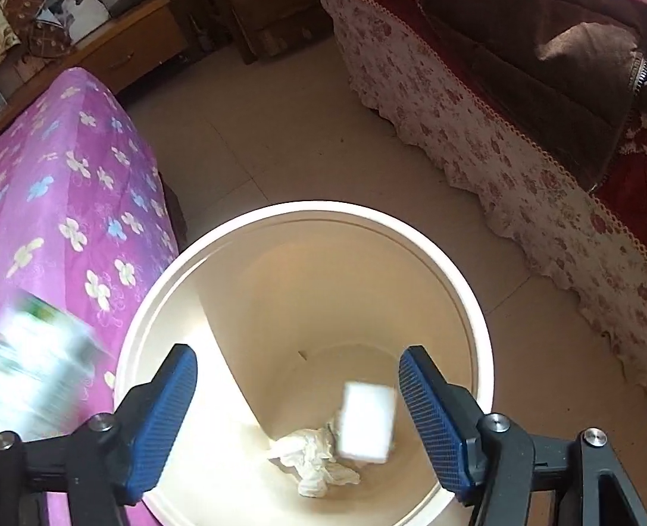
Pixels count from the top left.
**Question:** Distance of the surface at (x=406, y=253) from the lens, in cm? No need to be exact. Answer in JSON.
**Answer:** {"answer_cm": 25}

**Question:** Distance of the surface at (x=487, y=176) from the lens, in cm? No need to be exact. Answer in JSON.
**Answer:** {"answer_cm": 52}

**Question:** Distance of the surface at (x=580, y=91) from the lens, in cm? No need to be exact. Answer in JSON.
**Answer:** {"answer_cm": 23}

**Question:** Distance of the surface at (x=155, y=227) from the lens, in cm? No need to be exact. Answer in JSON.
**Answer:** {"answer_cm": 53}

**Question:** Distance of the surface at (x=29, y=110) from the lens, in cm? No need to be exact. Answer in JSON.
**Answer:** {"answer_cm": 53}

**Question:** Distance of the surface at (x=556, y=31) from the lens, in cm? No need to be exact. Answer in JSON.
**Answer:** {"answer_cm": 23}

